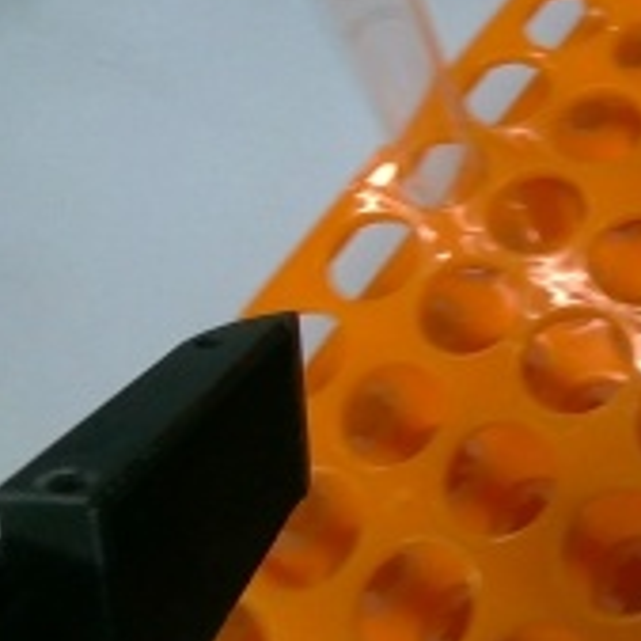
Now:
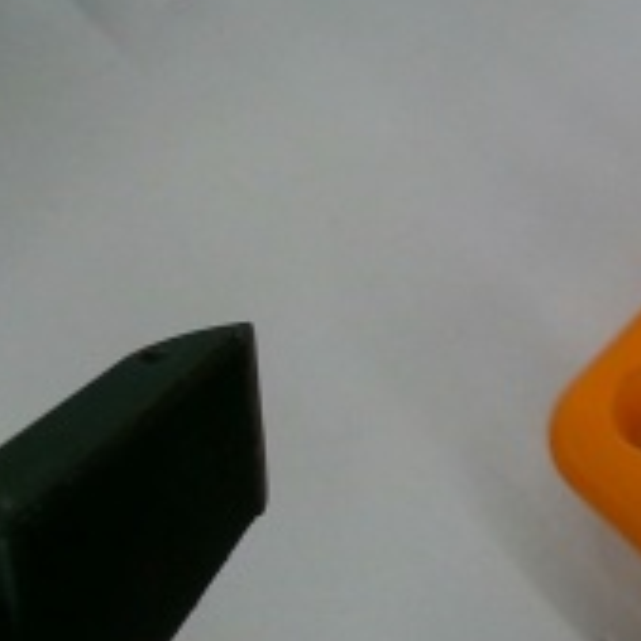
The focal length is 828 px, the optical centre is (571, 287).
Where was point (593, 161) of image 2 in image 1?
[196, 261]
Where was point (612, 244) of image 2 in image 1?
hidden
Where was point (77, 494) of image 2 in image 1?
on the gripper
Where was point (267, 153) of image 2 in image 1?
out of view
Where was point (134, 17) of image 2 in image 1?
out of view
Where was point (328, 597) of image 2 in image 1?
out of view
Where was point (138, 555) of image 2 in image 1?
on the gripper
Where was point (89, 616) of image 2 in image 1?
on the gripper
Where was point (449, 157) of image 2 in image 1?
[43, 285]
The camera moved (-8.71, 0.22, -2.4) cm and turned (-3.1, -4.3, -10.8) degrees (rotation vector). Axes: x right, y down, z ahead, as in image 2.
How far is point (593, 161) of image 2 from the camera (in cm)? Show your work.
In image 1: (196, 261)
Lens distortion: small
Without the rotation = (196, 261) rotated by (3.1, 4.3, 10.8) degrees = (282, 155)
Shift in x = 282 - 593 = -311 px
Pixels from centre = 282 - 571 = -289 px
Depth = (focal length * move right - pixels from centre * move ahead) / shift = (828 * (-8.71) - (-289) * (-2.4)) / (-311) = (-7211.88 - 693.6) / (-311) = -7905.48 / (-311) = 25.4 cm
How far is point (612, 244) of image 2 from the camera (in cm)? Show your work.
In image 1: hidden, so can't triangulate
Depth by eye ~ 23.7 cm
